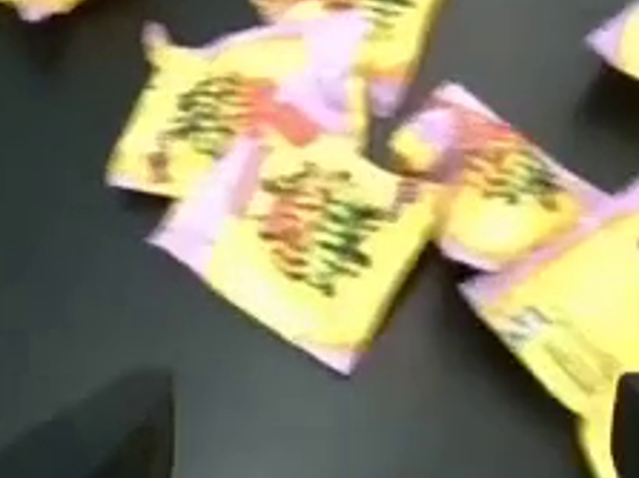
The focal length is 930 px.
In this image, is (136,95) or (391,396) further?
(136,95)

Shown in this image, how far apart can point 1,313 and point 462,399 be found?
0.15 meters

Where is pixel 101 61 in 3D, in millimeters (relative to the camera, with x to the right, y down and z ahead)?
(-81, -66, 344)

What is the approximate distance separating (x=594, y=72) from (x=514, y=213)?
0.09 metres

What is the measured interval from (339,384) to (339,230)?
4.7 centimetres

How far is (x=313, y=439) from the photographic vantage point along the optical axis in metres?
0.27

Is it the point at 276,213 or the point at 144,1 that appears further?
the point at 144,1

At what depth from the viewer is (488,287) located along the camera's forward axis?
0.27m

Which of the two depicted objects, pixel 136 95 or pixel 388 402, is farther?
pixel 136 95

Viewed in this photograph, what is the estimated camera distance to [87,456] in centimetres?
7.9

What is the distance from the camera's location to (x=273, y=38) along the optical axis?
12.89 inches

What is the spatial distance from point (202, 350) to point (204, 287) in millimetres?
22

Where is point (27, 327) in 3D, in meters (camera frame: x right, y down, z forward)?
(-0.092, 0.028, 0.291)

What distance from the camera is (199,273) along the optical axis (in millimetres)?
298

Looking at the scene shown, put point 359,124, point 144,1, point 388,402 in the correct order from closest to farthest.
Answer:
point 388,402
point 359,124
point 144,1

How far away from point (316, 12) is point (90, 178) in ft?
0.32

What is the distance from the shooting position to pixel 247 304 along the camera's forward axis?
0.953ft

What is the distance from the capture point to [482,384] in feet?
0.91

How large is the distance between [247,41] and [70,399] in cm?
13.7

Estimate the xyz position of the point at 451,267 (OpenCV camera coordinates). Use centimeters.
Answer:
(4.2, 0.9, 29.7)

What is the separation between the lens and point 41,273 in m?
0.30

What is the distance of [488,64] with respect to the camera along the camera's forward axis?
0.34 meters

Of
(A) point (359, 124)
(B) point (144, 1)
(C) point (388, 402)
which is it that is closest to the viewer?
(C) point (388, 402)
